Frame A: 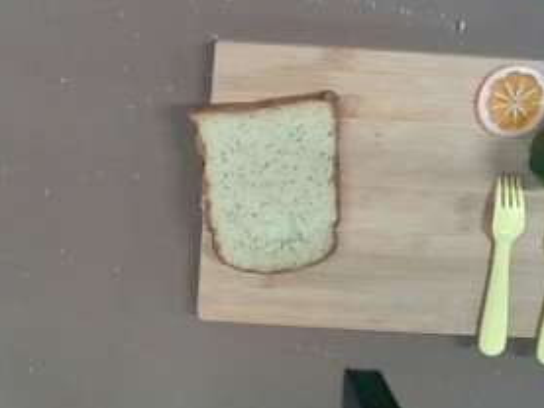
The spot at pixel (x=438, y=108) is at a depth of 61.3 cm.
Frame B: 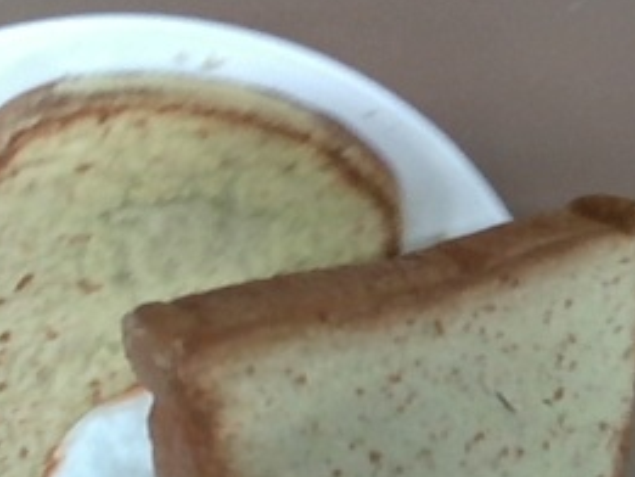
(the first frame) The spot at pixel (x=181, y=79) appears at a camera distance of 60.0 cm.
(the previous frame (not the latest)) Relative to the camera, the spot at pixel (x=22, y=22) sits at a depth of 57.0 cm.
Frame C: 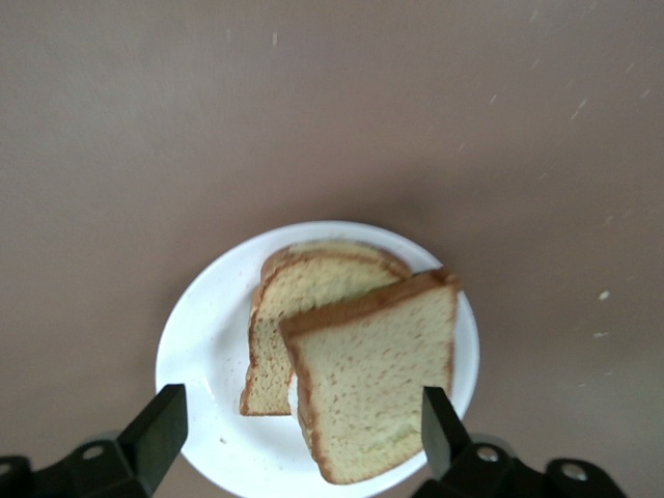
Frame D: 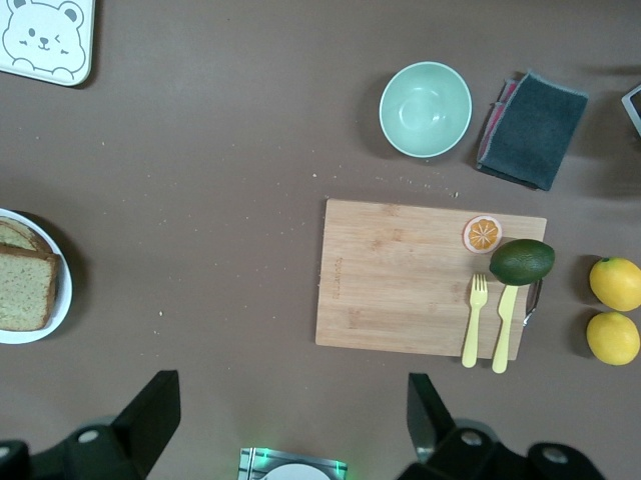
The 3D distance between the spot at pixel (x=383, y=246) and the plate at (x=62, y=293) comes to 50.7 cm.
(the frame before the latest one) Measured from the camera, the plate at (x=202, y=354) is 27.3 cm away.
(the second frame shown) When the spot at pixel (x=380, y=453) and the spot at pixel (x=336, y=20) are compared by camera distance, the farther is the spot at pixel (x=336, y=20).
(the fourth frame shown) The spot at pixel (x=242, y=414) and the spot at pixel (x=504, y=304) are 47.9 cm apart.
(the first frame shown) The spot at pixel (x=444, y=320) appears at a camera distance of 68.1 cm.
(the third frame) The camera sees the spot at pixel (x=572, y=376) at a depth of 35.3 cm.
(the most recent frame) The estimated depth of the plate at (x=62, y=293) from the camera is 60.5 cm.
